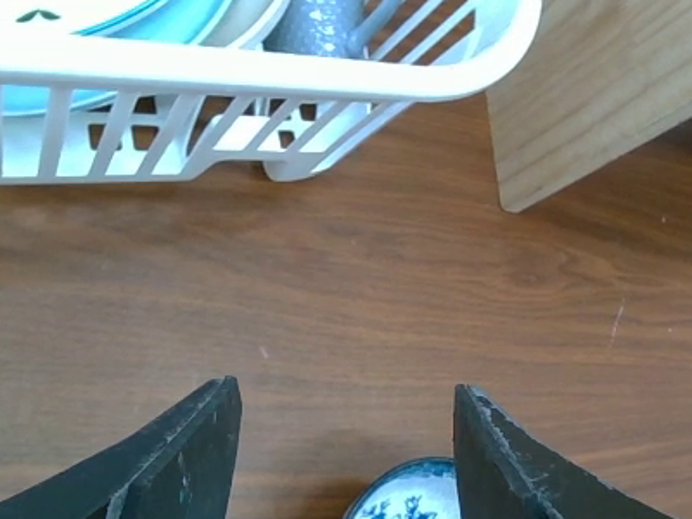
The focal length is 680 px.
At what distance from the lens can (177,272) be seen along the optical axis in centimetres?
36.4

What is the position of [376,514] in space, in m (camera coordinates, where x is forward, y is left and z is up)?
(0.352, -0.016, -0.135)

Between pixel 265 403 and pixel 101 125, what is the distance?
17.2 cm

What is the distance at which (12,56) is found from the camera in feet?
0.65

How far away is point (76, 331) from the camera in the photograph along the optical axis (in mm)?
334

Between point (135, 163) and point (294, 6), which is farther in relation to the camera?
point (294, 6)

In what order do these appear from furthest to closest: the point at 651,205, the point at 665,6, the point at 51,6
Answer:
the point at 651,205, the point at 665,6, the point at 51,6

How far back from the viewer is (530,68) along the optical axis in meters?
0.46

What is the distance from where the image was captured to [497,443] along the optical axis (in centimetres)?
10.2

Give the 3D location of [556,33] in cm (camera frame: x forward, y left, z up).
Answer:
(44.2, -13.9, 14.9)

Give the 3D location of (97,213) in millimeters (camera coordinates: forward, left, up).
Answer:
(356, 128, 23)

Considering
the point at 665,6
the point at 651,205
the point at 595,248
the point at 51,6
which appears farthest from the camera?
the point at 651,205

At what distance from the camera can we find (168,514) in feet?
0.32

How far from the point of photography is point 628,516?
0.246 feet

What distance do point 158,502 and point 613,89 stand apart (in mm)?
378

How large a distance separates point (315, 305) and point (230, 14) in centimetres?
16.2

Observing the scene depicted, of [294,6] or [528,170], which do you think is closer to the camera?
[294,6]

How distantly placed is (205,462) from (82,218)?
0.868ft

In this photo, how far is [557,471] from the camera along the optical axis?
9.1 centimetres

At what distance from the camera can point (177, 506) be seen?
0.10 m

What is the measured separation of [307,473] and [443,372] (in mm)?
109

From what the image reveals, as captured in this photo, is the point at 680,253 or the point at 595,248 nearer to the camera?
the point at 595,248

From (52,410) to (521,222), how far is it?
0.33 m
